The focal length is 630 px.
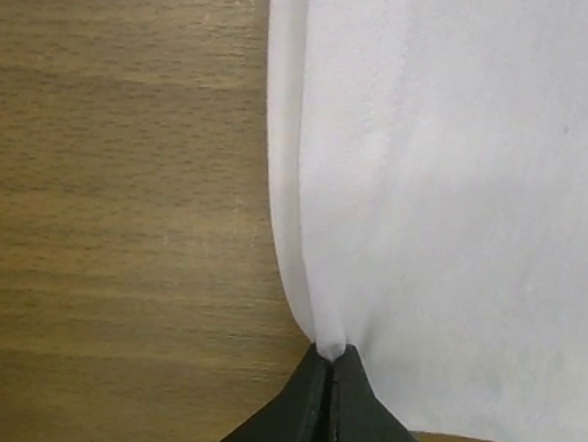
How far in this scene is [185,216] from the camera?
14.7 cm

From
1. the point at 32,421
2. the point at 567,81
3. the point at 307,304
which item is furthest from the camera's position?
the point at 32,421

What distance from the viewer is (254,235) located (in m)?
0.146

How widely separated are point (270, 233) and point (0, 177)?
0.064 m

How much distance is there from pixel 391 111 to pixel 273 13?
0.030m

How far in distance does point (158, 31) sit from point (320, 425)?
87 mm

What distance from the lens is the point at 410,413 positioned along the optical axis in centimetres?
15.0

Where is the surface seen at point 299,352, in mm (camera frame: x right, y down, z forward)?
(2, 32, 153)

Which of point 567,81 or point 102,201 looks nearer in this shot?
point 567,81

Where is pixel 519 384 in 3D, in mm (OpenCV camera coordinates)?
(54, 39, 143)

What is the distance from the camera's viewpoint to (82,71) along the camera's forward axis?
0.466ft

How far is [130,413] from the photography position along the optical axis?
16.6cm

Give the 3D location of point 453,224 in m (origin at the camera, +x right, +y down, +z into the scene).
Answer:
(0.035, 0.001, 0.135)

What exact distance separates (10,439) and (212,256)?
8.3 centimetres

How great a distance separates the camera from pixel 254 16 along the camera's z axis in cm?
13.3

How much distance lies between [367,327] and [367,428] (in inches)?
2.16

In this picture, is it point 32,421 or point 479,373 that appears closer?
point 479,373

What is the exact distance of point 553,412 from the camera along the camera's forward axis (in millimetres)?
144

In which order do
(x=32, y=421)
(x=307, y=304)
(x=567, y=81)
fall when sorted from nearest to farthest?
(x=567, y=81)
(x=307, y=304)
(x=32, y=421)

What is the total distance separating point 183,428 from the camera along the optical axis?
0.540 ft

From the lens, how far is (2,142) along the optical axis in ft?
0.492

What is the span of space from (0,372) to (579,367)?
147 millimetres

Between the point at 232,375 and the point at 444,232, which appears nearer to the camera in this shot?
the point at 444,232
